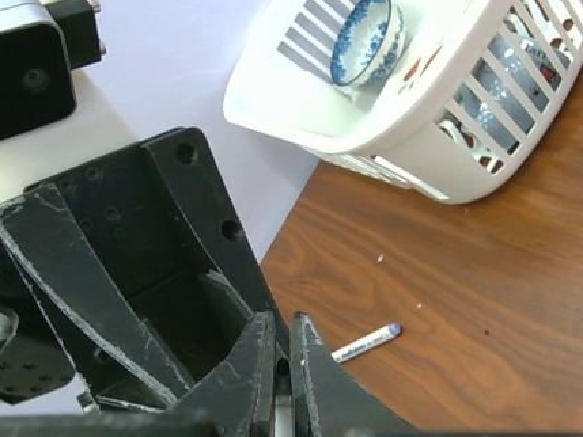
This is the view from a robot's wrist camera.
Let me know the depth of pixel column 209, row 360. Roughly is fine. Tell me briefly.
The camera is 0.21m from pixel column 209, row 360.
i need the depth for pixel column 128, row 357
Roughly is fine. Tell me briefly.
Looks like 0.16m.
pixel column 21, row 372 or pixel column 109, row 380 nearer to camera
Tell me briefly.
Pretty sure it's pixel column 109, row 380.
